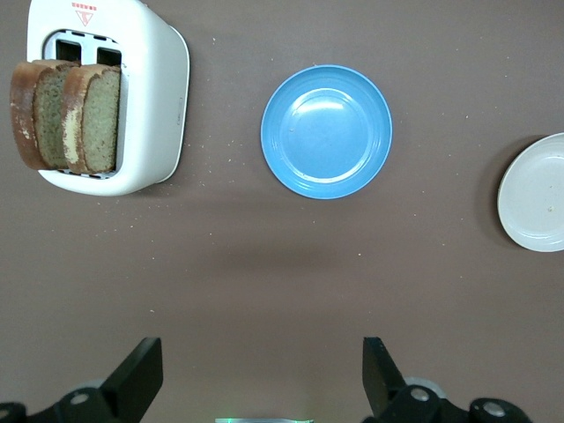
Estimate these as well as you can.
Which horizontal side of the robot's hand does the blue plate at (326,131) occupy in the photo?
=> right
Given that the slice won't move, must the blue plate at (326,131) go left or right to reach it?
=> left
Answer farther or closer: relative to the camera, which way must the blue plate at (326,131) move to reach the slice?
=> closer
